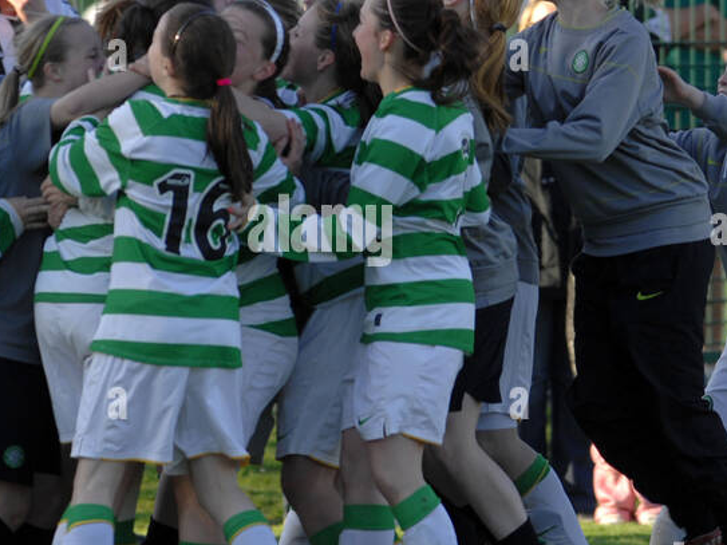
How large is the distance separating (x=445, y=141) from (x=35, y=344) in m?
1.23

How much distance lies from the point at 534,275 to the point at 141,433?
2.39 m

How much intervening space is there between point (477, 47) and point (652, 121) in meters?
1.15

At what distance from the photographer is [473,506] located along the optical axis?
12352 millimetres

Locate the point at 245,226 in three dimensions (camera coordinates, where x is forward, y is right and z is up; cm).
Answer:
(1123, -29, 11)

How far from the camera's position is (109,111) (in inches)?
454

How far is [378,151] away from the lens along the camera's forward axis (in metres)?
11.3

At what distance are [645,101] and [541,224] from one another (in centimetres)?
417

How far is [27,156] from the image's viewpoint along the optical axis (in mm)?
11845

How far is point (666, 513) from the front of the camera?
43.8 ft

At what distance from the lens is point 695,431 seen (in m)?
12.7

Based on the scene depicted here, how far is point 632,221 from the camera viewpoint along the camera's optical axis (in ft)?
41.7

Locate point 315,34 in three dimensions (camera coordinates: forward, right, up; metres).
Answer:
(12.17, -0.13, 0.63)

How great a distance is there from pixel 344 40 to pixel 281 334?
0.86 m

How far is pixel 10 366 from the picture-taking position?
11726 mm

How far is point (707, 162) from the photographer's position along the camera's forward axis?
1375 cm

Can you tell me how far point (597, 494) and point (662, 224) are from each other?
630 cm

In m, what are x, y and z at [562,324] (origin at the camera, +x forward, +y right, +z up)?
(18.45, 0.80, -0.21)
